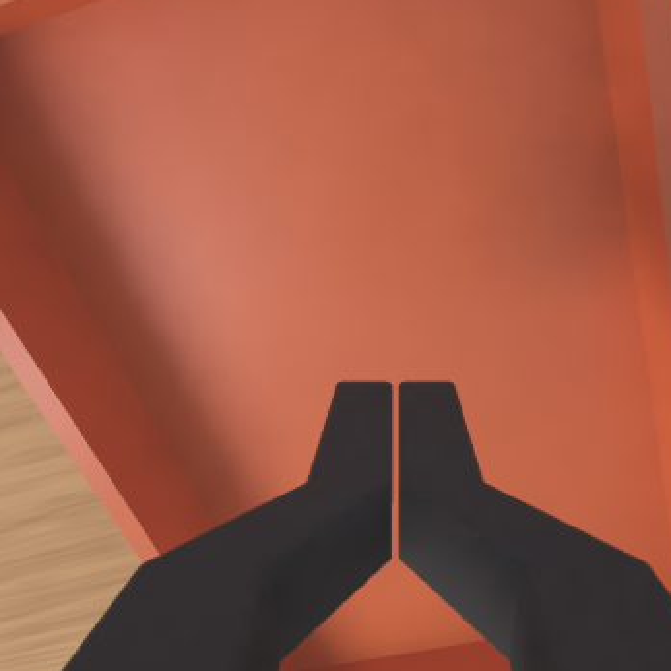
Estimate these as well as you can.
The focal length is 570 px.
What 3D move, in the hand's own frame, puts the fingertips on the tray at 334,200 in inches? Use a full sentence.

Expressed in the hand's own frame, the displacement to the tray is 0.5 inches left, 1.0 inches up and 1.6 inches forward.

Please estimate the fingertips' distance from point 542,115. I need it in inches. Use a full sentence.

The gap between the jaw tips and point 542,115 is about 2.6 inches.

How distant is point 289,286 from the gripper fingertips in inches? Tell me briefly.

Point 289,286 lies roughly 1.9 inches from the fingertips.

